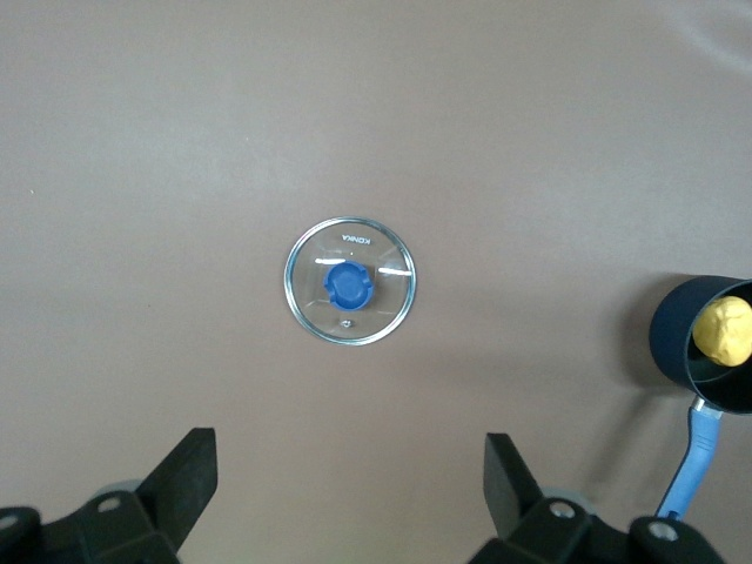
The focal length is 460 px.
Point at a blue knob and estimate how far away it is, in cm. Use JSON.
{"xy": [348, 284], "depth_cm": 55.1}
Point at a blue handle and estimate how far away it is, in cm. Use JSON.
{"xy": [703, 417], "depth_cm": 55.9}
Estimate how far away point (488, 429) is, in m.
0.641
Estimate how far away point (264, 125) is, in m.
0.580
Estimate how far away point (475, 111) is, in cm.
58.5
